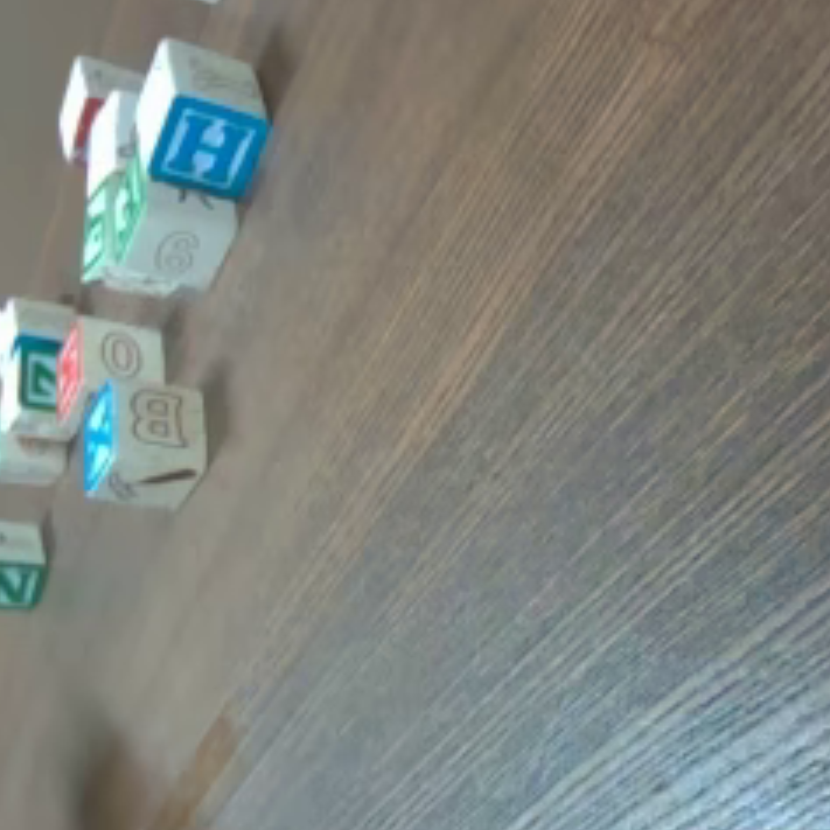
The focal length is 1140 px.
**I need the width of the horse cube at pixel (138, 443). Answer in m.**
0.036 m

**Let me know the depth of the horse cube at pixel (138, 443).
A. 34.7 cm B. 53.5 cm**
A. 34.7 cm

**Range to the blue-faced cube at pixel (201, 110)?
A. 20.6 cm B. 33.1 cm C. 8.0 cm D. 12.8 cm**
B. 33.1 cm

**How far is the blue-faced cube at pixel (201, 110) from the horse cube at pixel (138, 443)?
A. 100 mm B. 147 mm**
A. 100 mm

